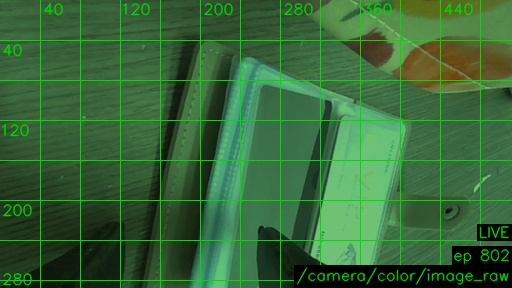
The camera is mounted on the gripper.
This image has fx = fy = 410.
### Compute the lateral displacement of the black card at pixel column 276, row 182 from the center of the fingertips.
right 38 mm

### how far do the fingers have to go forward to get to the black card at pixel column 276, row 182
33 mm

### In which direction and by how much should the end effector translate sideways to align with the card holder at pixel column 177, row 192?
left 5 mm

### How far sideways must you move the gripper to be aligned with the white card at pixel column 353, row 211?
right 86 mm

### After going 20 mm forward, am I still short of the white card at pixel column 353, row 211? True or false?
true

